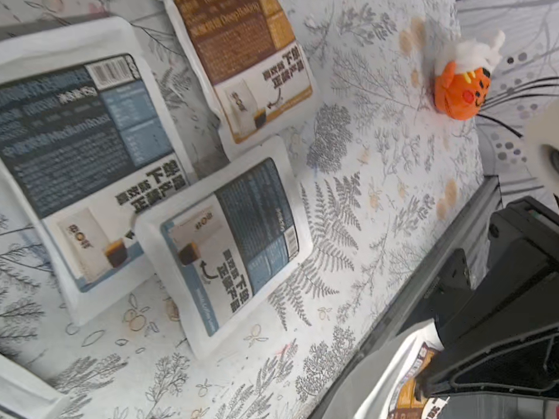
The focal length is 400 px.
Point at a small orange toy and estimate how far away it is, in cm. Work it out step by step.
Location: (469, 59)
Edge pixels: (438, 61), (489, 79)
Size in the image = √((489 - 438)² + (79 - 61)²) = 54 px
Real size ≈ 6.9 cm
Distance = focal length × real size / size in the image = 400 × 6.9 / 54 = 51.1 cm
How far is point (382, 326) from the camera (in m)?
0.423
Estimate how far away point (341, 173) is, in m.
0.371
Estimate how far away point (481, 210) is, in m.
0.651
